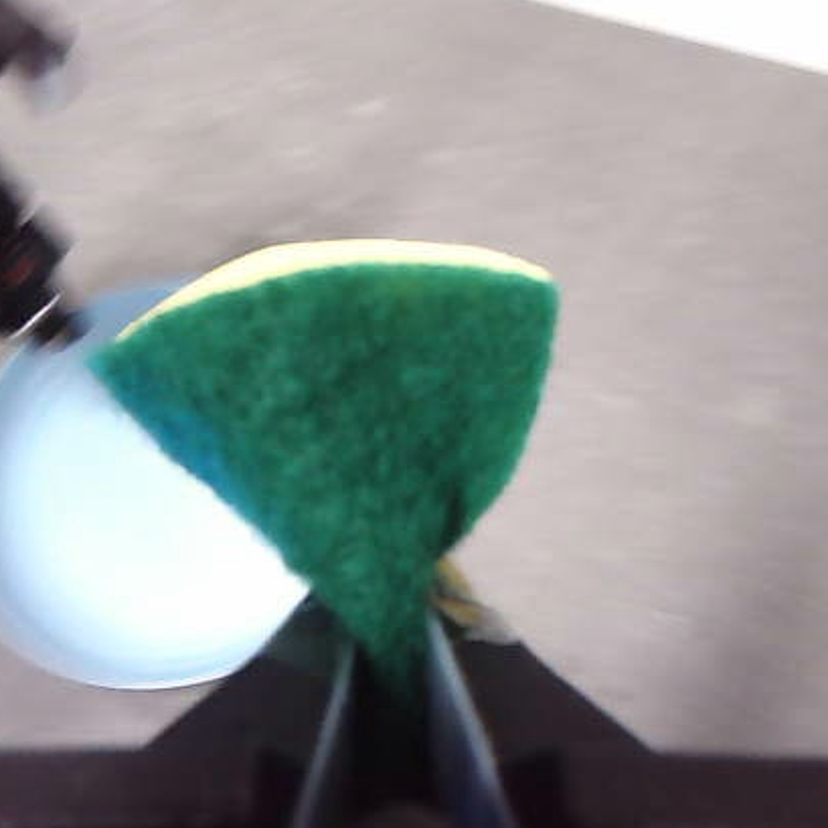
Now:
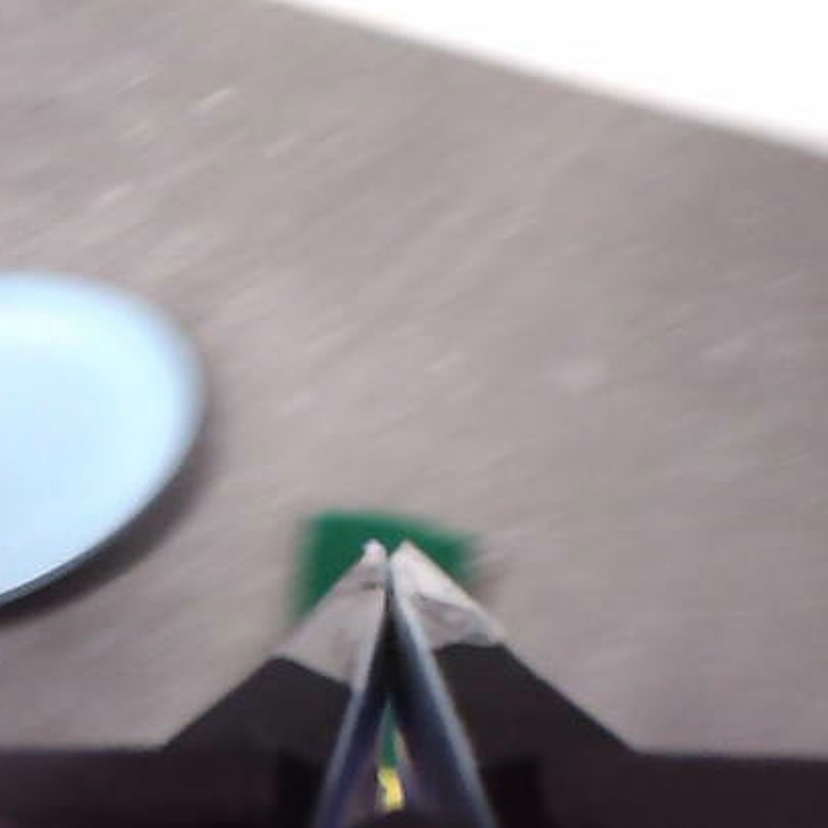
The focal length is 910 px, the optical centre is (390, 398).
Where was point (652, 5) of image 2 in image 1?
out of view
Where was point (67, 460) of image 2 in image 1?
hidden
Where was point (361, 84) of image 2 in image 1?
[516, 70]
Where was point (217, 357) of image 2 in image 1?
hidden
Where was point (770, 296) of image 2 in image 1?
out of view
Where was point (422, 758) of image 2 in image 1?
on the gripper
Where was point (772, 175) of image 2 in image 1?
out of view
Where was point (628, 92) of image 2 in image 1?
[800, 54]
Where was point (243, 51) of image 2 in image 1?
[395, 41]
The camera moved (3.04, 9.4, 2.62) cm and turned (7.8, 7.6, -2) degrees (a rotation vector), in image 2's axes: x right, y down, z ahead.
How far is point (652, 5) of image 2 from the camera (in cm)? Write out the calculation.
Match in image 1: out of view, so can't triangulate
Depth ~ 69.1 cm
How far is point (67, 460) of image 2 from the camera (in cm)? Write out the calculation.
Match in image 1: hidden, so can't triangulate
Depth ~ 41.2 cm
